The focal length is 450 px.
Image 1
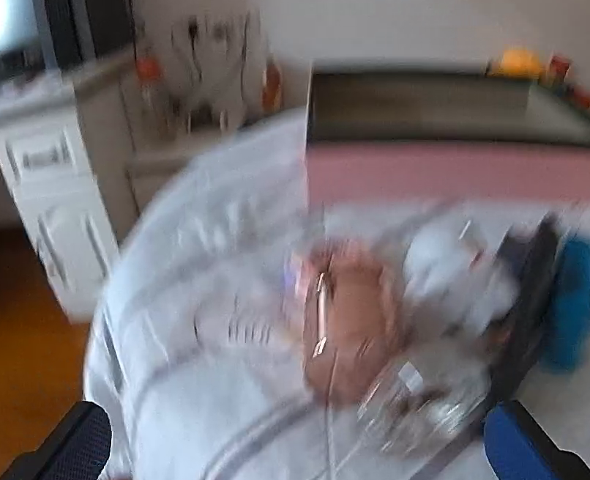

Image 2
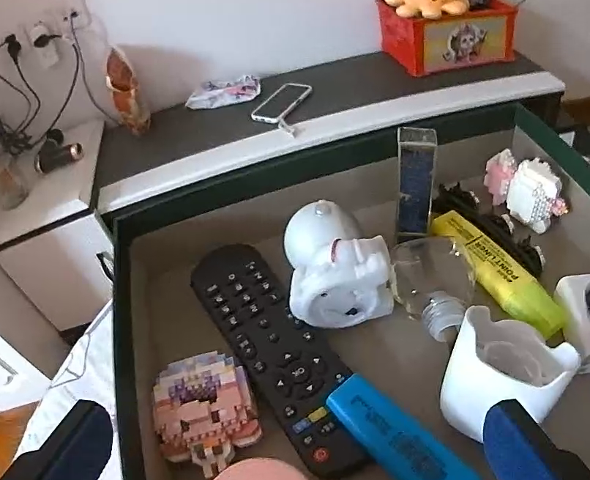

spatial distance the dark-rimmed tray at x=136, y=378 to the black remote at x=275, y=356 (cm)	7
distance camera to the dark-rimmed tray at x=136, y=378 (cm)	20
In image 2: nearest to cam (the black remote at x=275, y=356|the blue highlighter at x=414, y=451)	blue highlighter
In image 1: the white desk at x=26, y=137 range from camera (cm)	96
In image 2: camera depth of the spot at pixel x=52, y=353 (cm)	103
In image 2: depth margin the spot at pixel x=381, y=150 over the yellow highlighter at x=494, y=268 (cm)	4
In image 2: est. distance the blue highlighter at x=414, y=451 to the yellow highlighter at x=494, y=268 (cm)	11
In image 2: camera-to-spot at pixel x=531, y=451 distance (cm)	8
